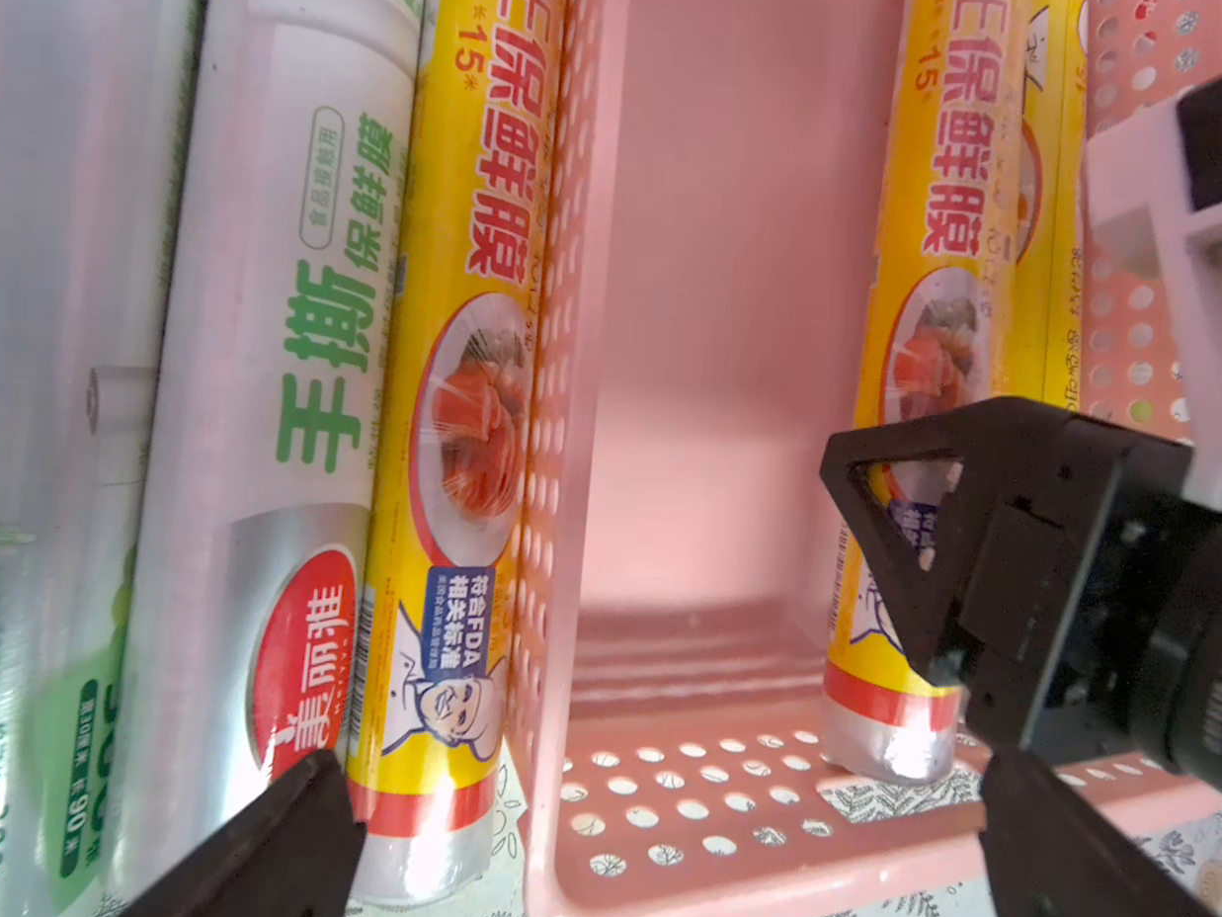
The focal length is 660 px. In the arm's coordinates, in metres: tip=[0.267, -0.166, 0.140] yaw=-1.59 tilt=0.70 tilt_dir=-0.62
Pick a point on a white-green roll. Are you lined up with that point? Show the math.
White-green roll: pixel (297, 298)
Spot straight below the gripper: (583, 670)
Error right in the picture ≈ -0.057 m
Error up in the picture ≈ 0.076 m
Picture right, in the arm's axes = (cos(yaw), sin(yaw)) = (cos(-1.59), sin(-1.59)) = (-0.019, -1.000)
Picture up, in the arm's axes = (-sin(yaw), cos(yaw)) = (1.000, -0.019)
Move = error right × picture right + error up × picture up = -0.057 × (-0.019, -1.000) + 0.076 × (1.000, -0.019) = (0.077, 0.056) m
Goal = tip + move = (0.267, -0.166) + (0.077, 0.056) = (0.344, -0.110) m
Distance to move = √(0.077² + 0.056²) = 0.095 m
Lined up (within 0.02 m)? 0.095 ≥ 0.02, so no
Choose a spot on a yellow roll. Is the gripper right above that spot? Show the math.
Yellow roll: pixel (470, 244)
Spot straight below the gripper: (583, 670)
Error right in the picture ≈ -0.019 m
Error up in the picture ≈ 0.095 m
Picture right, in the arm's axes = (cos(yaw), sin(yaw)) = (cos(-1.59), sin(-1.59)) = (-0.019, -1.000)
Picture up, in the arm's axes = (-sin(yaw), cos(yaw)) = (1.000, -0.019)
Move = error right × picture right + error up × picture up = -0.019 × (-0.019, -1.000) + 0.095 × (1.000, -0.019) = (0.095, 0.017) m
Goal = tip + move = (0.267, -0.166) + (0.095, 0.017) = (0.362, -0.149) m
Distance to move = √(0.095² + 0.017²) = 0.097 m
Lined up (within 0.02 m)? 0.097 ≥ 0.02, so no
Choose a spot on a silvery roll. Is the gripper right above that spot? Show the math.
Silvery roll: pixel (11, 298)
Spot straight below the gripper: (583, 670)
Error right in the picture ≈ -0.107 m
Error up in the picture ≈ 0.072 m
Picture right, in the arm's axes = (cos(yaw), sin(yaw)) = (cos(-1.59), sin(-1.59)) = (-0.019, -1.000)
Picture up, in the arm's axes = (-sin(yaw), cos(yaw)) = (1.000, -0.019)
Move = error right × picture right + error up × picture up = -0.107 × (-0.019, -1.000) + 0.072 × (1.000, -0.019) = (0.074, 0.106) m
Goal = tip + move = (0.267, -0.166) + (0.074, 0.106) = (0.341, -0.060) m
Distance to move = √(0.074² + 0.106²) = 0.129 m
Lined up (within 0.02 m)? 0.129 ≥ 0.02, so no
